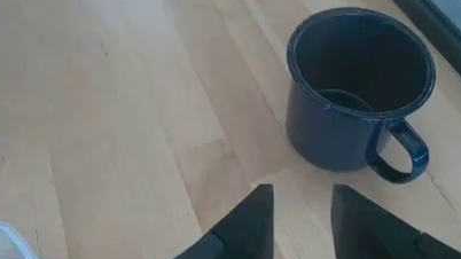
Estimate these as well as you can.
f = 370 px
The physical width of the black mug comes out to 9 centimetres.
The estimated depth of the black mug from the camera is 32 centimetres.
